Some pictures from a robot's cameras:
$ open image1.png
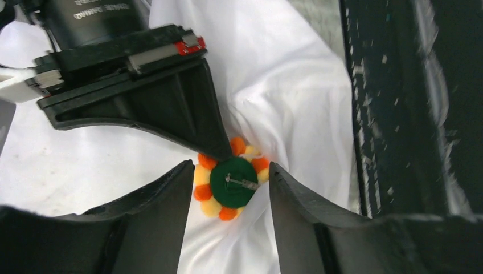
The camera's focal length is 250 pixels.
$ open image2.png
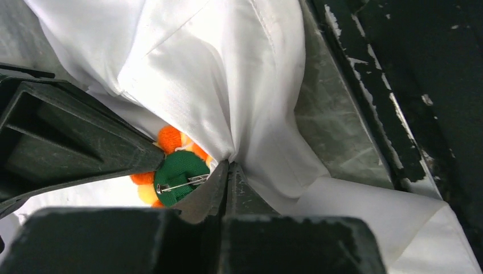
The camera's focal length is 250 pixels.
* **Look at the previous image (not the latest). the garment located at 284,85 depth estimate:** 0.216 m
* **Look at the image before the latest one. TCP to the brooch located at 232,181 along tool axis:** 0.016 m
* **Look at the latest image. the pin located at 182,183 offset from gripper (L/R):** left by 0.029 m
